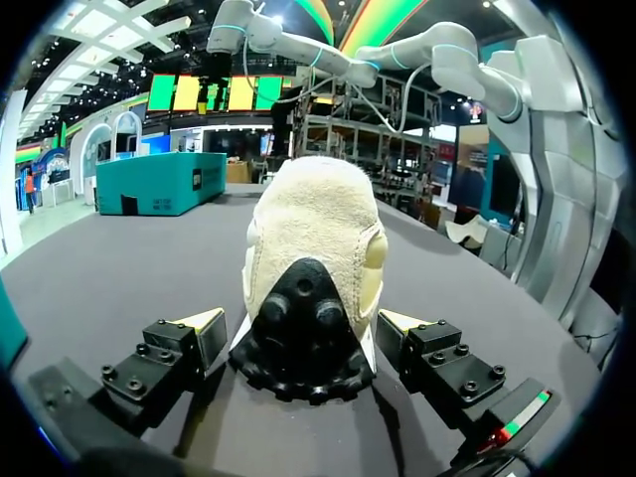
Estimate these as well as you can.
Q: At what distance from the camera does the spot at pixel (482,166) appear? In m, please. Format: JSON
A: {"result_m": 2.58}
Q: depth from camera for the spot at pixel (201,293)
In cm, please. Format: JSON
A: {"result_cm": 18}
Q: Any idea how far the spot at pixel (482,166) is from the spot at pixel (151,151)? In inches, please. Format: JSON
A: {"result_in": 316}
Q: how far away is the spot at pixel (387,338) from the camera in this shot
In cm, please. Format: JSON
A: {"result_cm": 10}
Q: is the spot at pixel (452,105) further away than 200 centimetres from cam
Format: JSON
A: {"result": true}
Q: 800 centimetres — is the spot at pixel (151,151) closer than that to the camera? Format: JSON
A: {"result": true}
